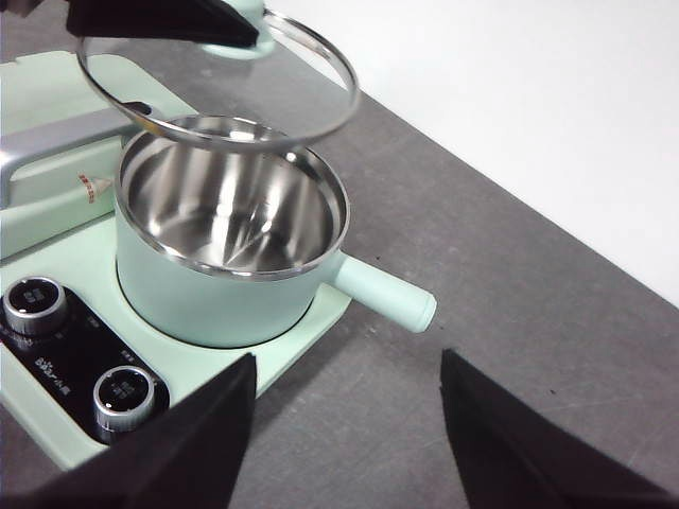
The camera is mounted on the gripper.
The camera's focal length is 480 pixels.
Camera-to-spot at pixel [560, 74] range? In meters, please. Just the number.
0.618
i need the depth for the spot at pixel [587, 174]
In meters, please. Just the number.
0.655
Of the spot at pixel [552, 439] and the spot at pixel [649, 101], which has the smaller depth?
spot at pixel [552, 439]
Depth to the spot at pixel [495, 409], please. In meters, please. Just the number.
0.090
Tell me which of the spot at pixel [249, 373] and the spot at pixel [195, 106] sits nearer to the lens.
spot at pixel [249, 373]
what's the real distance the spot at pixel [249, 373] to the spot at pixel [495, 409]
In meters, please. Just the number.
0.055
Compute the norm of the vector from the spot at pixel [649, 101] to the spot at pixel [195, 106]. In meters, please. Just the number.
0.555
